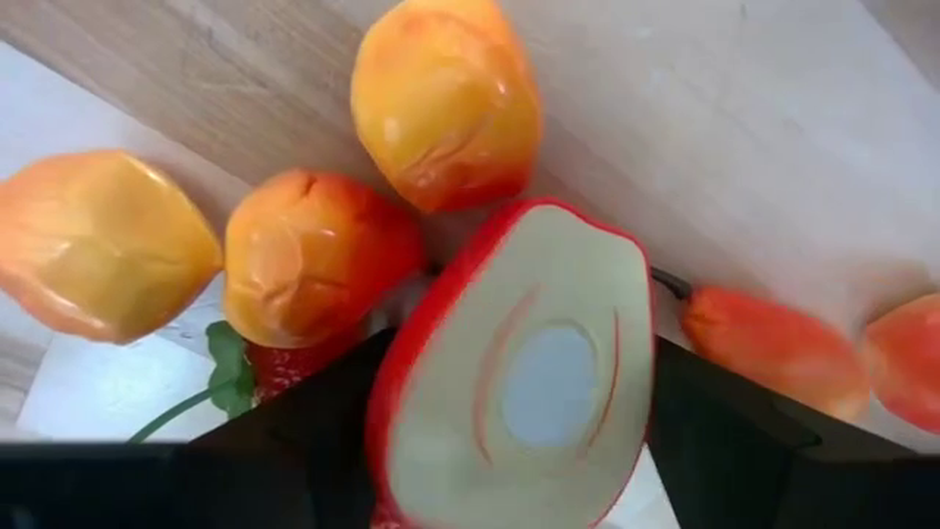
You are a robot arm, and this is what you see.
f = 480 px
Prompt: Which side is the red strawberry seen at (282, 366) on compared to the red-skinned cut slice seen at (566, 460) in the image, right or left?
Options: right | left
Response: left

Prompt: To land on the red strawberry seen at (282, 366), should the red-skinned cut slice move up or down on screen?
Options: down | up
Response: up

